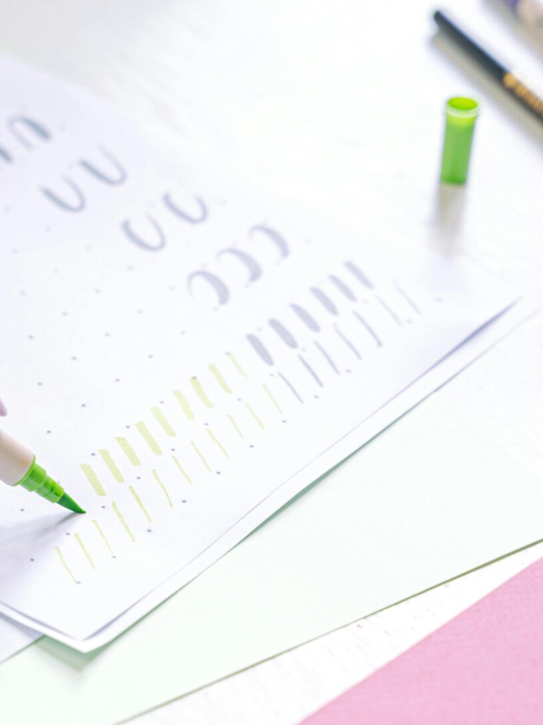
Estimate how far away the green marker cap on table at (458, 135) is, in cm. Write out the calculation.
Edges: (462, 95), (454, 185)
Physical size ≈ 2.5 cm
Size in pixels = √((462 − 454)² + (185 − 95)²) = 90 px
Focal length ≈ 3480 px
Distance from the camera = focal length × physical size ÷ size in pixels = 3480 × 2.5 ÷ 90 = 96.7 cm
